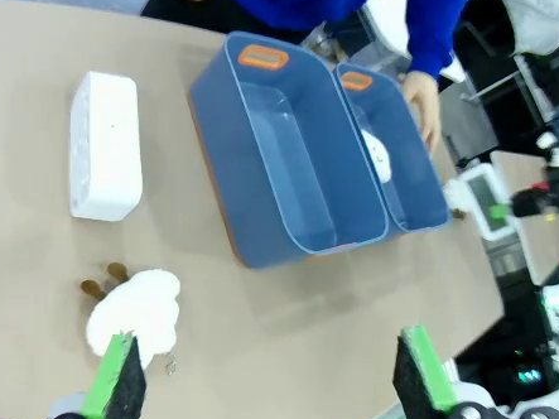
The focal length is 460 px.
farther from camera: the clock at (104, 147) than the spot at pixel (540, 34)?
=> no
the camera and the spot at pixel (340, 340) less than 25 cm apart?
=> no
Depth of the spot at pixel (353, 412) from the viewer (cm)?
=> 56.1 cm
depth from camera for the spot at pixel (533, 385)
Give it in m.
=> 2.358 m
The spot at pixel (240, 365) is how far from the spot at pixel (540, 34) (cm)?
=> 264.4 cm
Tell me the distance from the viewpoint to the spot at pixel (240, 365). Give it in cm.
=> 47.3 cm
